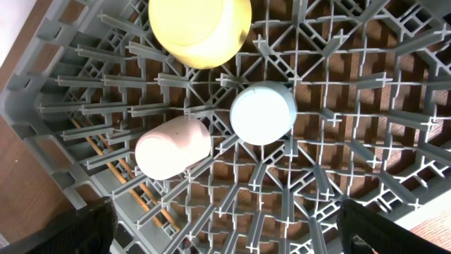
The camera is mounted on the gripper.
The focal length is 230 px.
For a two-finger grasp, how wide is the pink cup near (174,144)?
6.0 centimetres
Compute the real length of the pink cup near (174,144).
9.5 centimetres
